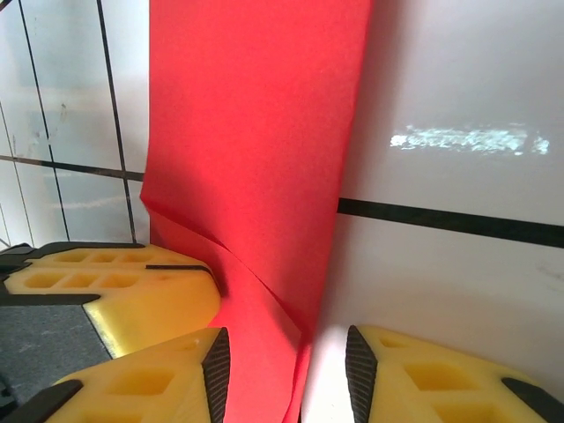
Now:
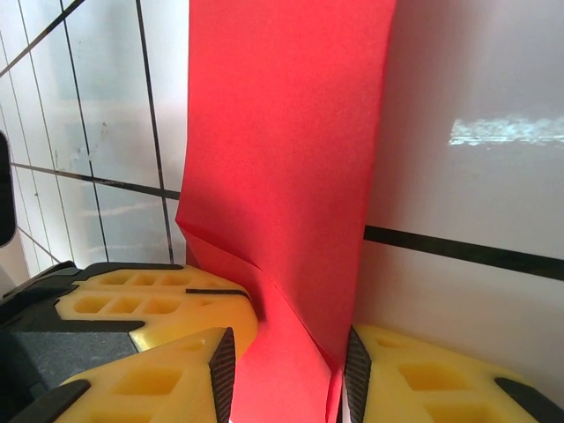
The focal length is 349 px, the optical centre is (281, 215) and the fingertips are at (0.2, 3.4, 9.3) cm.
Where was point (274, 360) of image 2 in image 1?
[238, 333]
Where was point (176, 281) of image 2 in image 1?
[137, 258]
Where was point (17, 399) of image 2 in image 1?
out of view
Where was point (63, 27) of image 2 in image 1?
[17, 5]
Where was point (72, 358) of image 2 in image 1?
[22, 333]
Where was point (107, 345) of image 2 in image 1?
[59, 319]
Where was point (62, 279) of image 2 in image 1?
[13, 257]
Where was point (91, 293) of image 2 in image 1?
[44, 270]
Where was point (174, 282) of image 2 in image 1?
[134, 259]
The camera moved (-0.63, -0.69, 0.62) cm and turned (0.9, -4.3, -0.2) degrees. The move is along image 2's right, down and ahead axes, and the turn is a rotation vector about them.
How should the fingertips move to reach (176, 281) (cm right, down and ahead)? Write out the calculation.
Same point in image 1: (137, 258)
Lens distortion: small
With the camera's turn undone = (137, 258) rotated by (-0.9, 4.3, 0.2) degrees = (166, 262)
Parallax in y = 262 - 281 = -19 px
Pixels from centre = 262 - 215 = 47 px
Depth = (focal length * move down - pixels from centre * move ahead) / parallax = (349 * (-0.69) - 47 * 0.62) / (-19) = (-240.81 - 29.14) / (-19) = -269.95 / (-19) = 14.2 cm
Right of the camera = (x - centre x) * depth / focal length = (176 - 281) * 14.2 / 349 = -4.3 cm
Down from the camera = (y - centre y) * depth / focal length = (281 - 215) * 14.2 / 349 = 2.7 cm
From the fingertips = (right, down, depth) - fingertips = (-4.3, 2.7, 14.2) - (0.2, 3.4, 9.3) = (-4.5, -0.7, 4.9) cm
If I closed now, would that point be between the fingertips? no
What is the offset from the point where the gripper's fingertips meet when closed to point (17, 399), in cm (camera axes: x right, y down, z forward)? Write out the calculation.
Same point in image 1: out of view, so can't triangulate
Depth by eye ~ 10.6 cm
Right of the camera = (x - centre x) * depth / focal length = (17 - 281) * 10.6 / 349 = -8.0 cm
Down from the camera = (y - centre y) * depth / focal length = (399 - 215) * 10.6 / 349 = 5.6 cm
From the fingertips = (right, down, depth) - fingertips = (-8.0, 5.6, 10.6) - (0.2, 3.4, 9.3) = (-8.2, 2.2, 1.3) cm
If I closed now, would that point be between the fingertips? no
